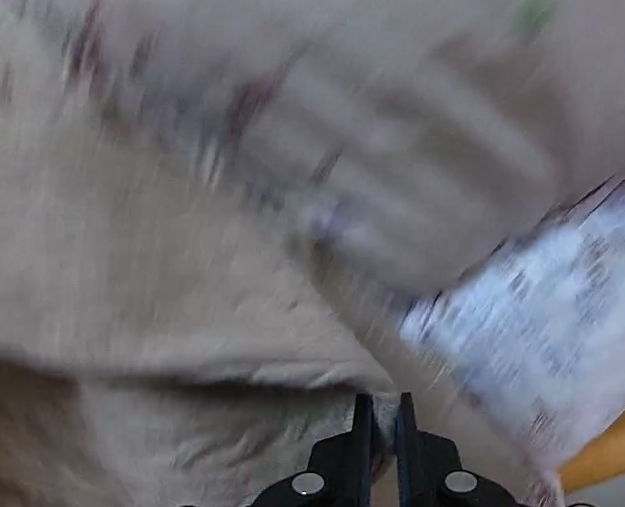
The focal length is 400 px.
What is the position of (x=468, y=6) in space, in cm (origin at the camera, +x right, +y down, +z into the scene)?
(6.4, -11.7, 14.7)

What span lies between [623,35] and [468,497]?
26.6 cm

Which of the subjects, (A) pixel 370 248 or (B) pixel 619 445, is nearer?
(A) pixel 370 248

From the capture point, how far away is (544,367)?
0.316 m

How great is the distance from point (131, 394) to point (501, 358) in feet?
0.980

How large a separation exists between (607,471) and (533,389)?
4.895ft

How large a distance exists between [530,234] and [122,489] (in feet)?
1.065

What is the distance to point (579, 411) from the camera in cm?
34.5

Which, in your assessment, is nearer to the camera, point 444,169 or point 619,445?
point 444,169

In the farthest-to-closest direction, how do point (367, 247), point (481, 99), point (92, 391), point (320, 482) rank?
1. point (367, 247)
2. point (481, 99)
3. point (92, 391)
4. point (320, 482)

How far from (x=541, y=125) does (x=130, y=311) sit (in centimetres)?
23.3

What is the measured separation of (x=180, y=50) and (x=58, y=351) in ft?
0.433

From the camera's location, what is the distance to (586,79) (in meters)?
0.180

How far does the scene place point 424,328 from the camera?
0.319 metres

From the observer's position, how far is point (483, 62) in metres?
0.167

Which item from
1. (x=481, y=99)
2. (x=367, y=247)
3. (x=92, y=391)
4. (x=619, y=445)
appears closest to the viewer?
(x=92, y=391)

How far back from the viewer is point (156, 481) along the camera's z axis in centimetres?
10.9

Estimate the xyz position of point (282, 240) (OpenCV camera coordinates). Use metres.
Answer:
(-0.018, -0.008, 0.243)

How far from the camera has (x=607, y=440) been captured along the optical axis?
1.215 metres

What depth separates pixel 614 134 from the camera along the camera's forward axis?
21.6cm

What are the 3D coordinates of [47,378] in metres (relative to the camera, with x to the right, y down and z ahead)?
(-0.091, 0.036, 0.107)

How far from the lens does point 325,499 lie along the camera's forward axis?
0.067 m
